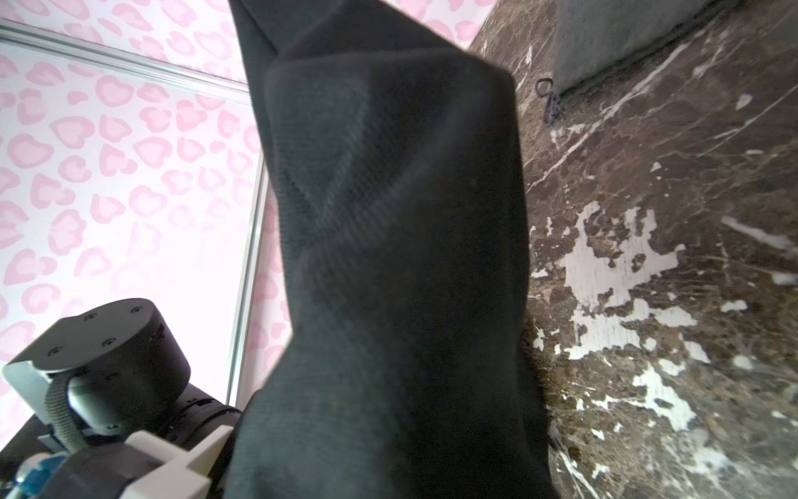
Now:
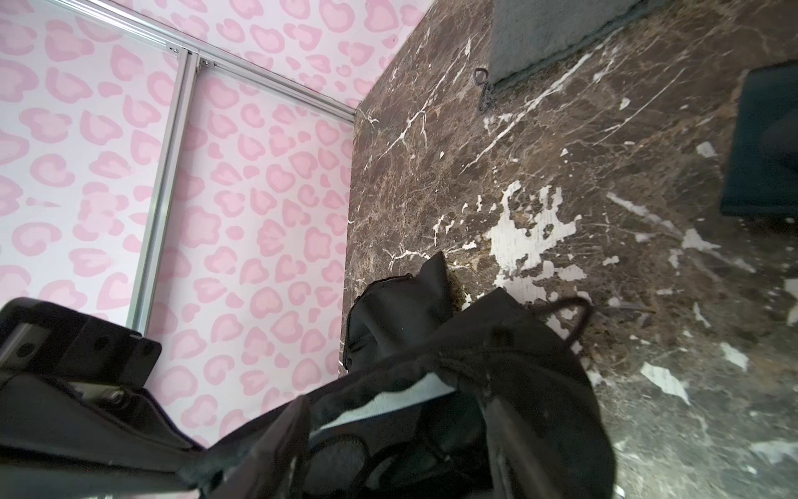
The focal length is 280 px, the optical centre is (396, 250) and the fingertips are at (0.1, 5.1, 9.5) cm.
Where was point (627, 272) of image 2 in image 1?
[761, 324]
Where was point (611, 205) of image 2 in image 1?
[729, 233]
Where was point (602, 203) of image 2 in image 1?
[716, 230]
